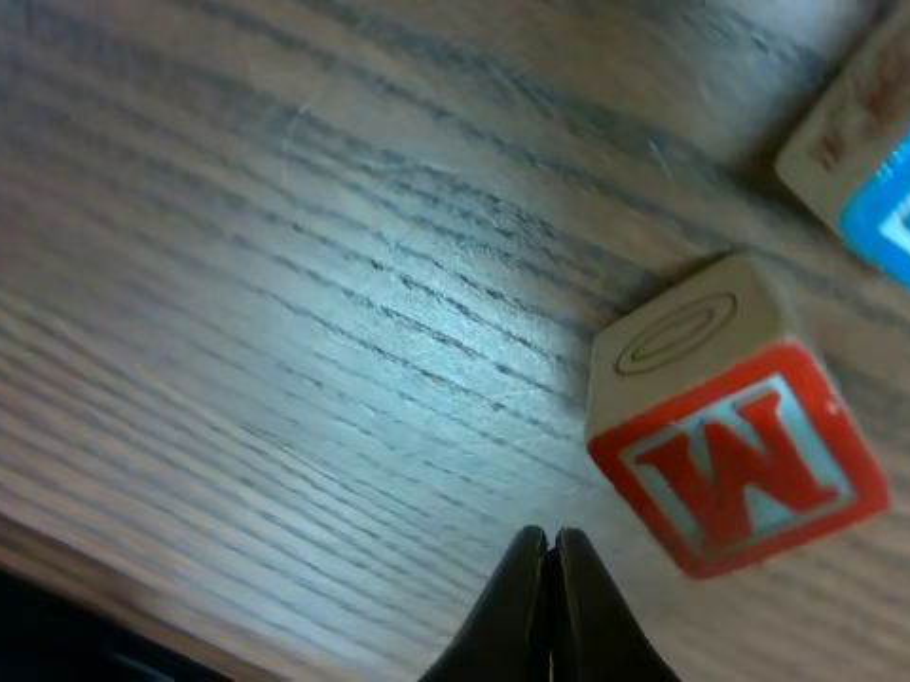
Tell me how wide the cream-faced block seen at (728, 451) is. 3.0cm.
